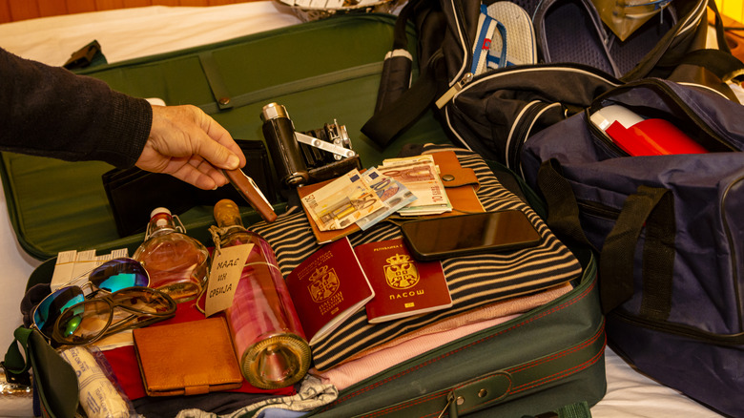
viewer distance to the pink folded clothing at [432, 337]: 0.738 m
point-to-point distance the point at [382, 349]–the pink folded clothing at [432, 337]: 0.053 m
depth at the point at [40, 80]: 0.670 m
the point at [344, 347] distance from the point at [40, 80]: 0.379 m
the point at [382, 349] distance from viewpoint: 0.730 m
depth of the point at [530, 306]: 0.754 m
the point at [344, 347] depth (from camera): 0.698 m
